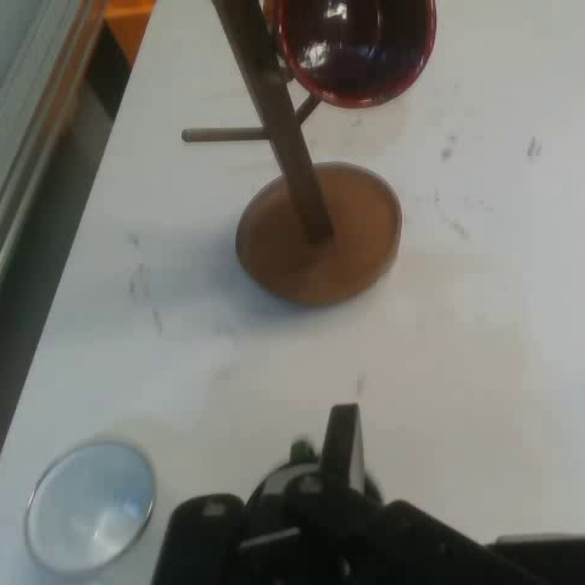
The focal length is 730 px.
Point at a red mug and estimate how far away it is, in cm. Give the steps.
Location: (355, 51)
Edges: (283, 54), (429, 54)
Span in the image = 429 - 283 = 146 px
True span: about 9.0 cm
Distance = focal length * true span / span in the image = 730 * 9.0 / 146 = 45.0 cm
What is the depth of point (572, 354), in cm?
56.8
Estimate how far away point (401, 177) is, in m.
0.693
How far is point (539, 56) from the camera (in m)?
0.753
